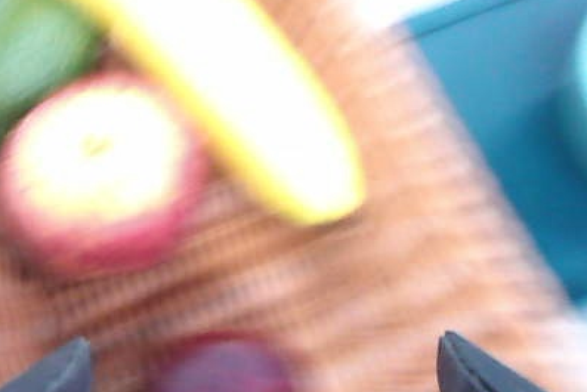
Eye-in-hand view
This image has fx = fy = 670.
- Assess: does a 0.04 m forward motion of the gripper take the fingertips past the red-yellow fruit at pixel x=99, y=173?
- no
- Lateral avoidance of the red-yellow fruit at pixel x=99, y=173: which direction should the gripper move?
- right
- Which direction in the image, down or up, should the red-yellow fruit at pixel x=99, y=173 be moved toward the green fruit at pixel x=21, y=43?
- up
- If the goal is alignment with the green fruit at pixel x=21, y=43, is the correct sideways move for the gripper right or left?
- left
